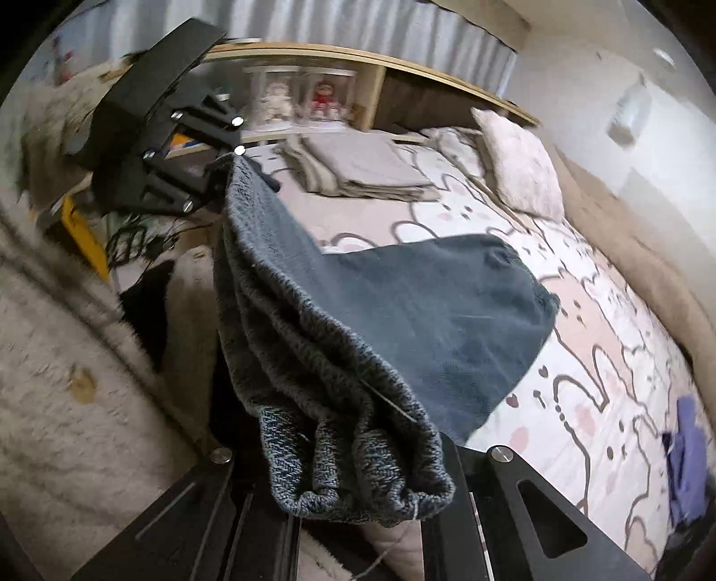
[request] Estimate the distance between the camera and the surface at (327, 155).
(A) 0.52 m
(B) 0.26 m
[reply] A
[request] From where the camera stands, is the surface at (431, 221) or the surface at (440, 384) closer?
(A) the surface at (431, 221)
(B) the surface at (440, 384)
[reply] B
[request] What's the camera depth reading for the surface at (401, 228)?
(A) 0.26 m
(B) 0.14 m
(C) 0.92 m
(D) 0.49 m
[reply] D
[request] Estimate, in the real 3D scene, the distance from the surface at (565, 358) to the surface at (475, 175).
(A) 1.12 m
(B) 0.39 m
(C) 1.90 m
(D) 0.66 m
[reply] D
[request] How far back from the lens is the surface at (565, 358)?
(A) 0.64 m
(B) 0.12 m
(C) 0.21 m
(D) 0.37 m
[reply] D
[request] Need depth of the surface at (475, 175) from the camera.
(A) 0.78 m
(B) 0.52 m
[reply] A
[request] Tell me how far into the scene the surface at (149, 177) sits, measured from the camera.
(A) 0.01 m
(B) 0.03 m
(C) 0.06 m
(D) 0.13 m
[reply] D
